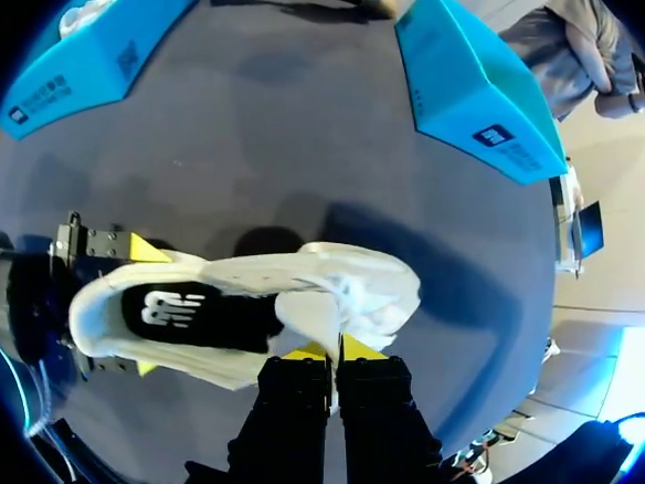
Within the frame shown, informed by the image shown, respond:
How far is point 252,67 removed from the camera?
22.5 cm

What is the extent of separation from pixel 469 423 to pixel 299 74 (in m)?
0.701

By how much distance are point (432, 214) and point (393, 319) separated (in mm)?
167

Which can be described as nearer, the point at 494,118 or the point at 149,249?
the point at 149,249

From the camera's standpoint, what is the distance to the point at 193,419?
177 millimetres

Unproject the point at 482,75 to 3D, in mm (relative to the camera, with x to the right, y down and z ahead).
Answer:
(171, -187, 160)

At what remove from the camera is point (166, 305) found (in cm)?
15.5

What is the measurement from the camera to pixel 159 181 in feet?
0.625

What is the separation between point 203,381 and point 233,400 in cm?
3.8

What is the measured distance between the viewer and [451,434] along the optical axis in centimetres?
28.9

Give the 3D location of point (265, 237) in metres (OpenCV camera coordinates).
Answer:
(-0.055, -0.005, 0.222)

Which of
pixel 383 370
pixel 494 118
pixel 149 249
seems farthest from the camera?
pixel 494 118

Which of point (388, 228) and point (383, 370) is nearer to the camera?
point (383, 370)

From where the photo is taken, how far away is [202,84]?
20.6 cm

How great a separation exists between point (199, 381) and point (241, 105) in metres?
0.303

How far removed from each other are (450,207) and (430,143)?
10.0cm

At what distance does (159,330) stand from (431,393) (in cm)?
36.5

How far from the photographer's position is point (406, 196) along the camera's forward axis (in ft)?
0.902

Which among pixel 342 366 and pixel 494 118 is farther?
pixel 494 118

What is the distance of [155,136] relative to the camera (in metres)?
0.188

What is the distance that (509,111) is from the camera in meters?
0.186

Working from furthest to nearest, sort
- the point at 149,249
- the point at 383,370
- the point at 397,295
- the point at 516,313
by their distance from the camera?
the point at 516,313, the point at 397,295, the point at 149,249, the point at 383,370

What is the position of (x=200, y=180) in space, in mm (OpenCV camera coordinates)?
(-122, -62, 204)
